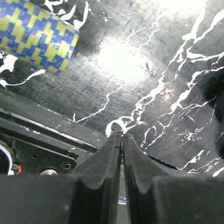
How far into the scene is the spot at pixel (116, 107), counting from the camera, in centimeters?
23.8 cm
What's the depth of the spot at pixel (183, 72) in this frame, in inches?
8.9 in
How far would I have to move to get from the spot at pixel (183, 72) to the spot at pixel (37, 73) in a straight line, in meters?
0.142 m
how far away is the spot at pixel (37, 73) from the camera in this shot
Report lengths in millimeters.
203 mm
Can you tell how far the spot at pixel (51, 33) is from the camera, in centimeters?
15.1 cm
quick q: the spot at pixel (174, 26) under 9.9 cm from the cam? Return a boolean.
false
